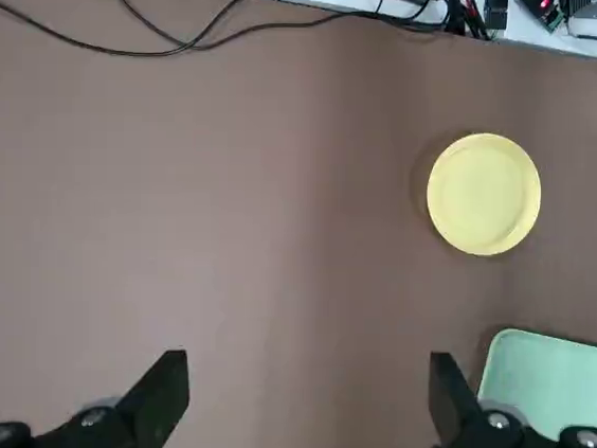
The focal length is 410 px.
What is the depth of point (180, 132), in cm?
58.7
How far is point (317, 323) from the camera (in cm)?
61.9
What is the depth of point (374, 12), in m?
0.618
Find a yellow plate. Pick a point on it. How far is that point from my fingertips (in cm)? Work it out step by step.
Where the fingertips would meet: at (311, 358), depth ≈ 15.6 cm
Yellow plate: at (485, 182), depth ≈ 64.2 cm
Forward = object depth - fingertip depth = 64.2 - 15.6 = 48.6 cm
Right of the fingertips ≈ 24.6 cm
Down from the fingertips ≈ -11.7 cm
Distance = sqrt(forward^2 + right^2 + down^2) = sqrt(48.6^2 + 24.6^2 + (-11.7)^2) = 55.7 cm
